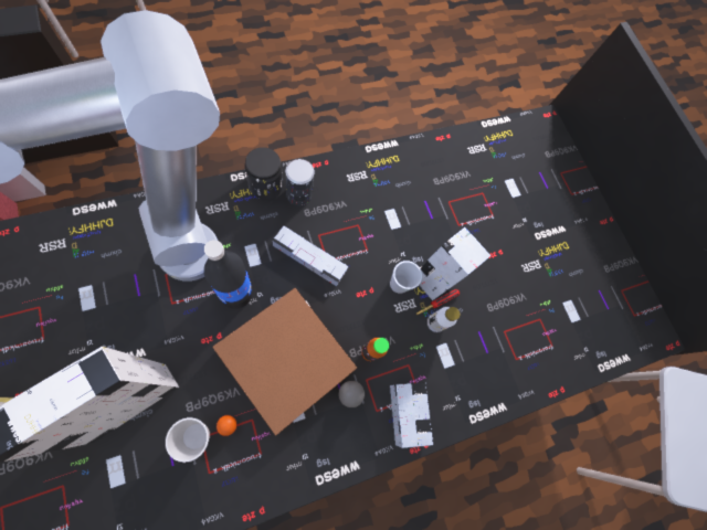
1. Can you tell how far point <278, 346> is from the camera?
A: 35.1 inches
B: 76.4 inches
A
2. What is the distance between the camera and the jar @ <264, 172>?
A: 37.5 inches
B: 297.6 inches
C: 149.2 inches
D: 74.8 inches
A
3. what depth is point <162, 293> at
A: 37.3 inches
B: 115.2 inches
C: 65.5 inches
A
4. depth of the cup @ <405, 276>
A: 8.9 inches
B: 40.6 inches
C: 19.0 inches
B
